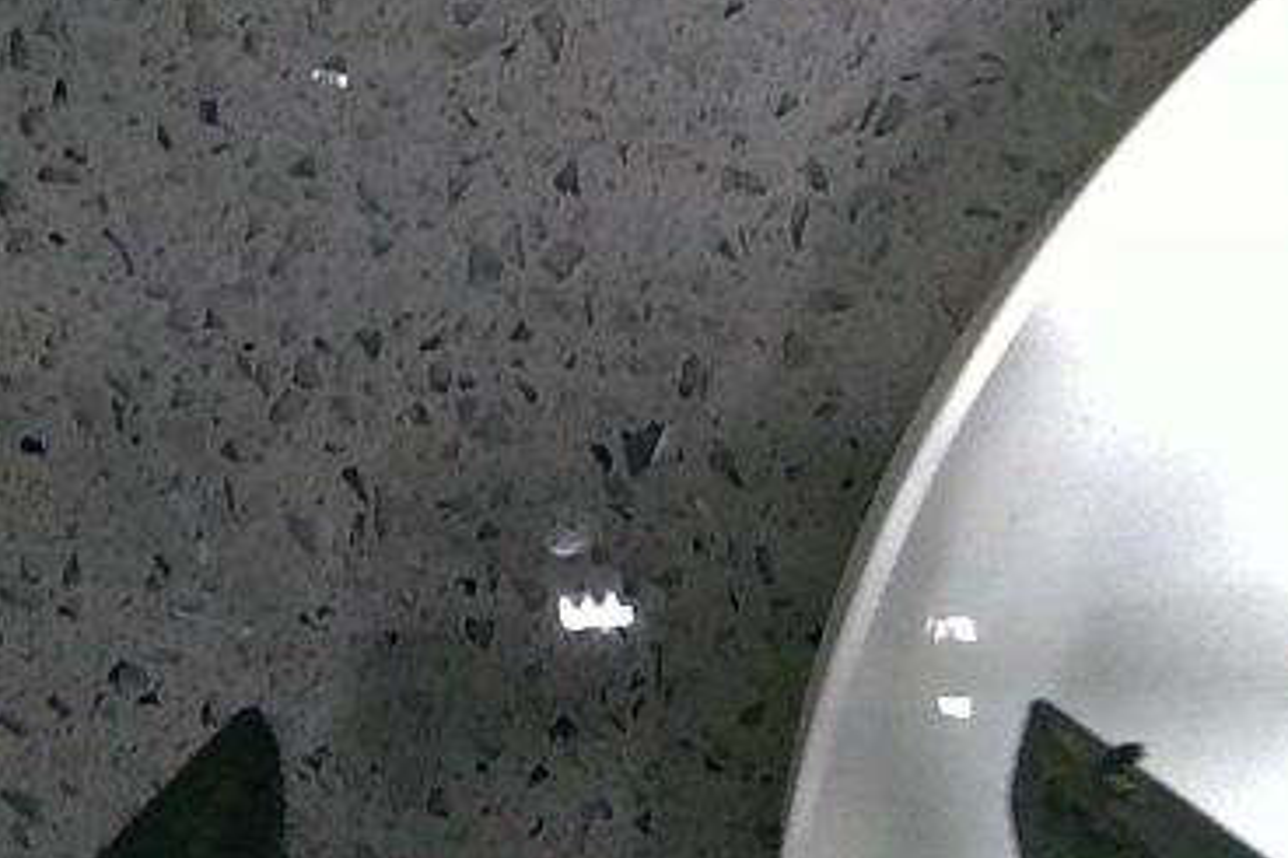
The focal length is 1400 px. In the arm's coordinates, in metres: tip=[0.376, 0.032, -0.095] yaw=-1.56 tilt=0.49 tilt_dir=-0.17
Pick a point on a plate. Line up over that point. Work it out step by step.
Plate: pixel (1251, 492)
Spot straight below the gripper: (616, 725)
Error right in the picture ≈ 0.051 m
Error up in the picture ≈ 0.020 m
Picture right, in the arm's axes = (cos(yaw), sin(yaw)) = (cos(-1.56), sin(-1.56)) = (0.011, -1.000)
Picture up, in the arm's axes = (-sin(yaw), cos(yaw)) = (1.000, 0.011)
Move = error right · picture right + error up · picture up = 0.051 · (0.011, -1.000) + 0.020 · (1.000, 0.011) = (0.021, -0.051) m
Goal = tip + move = (0.376, 0.032) + (0.021, -0.051) = (0.397, -0.019) m
Distance to move = √(0.021² + (-0.051)²) = 0.055 m
Lined up to begin with (within 0.02 m)? 0.055 ≥ 0.02, so no
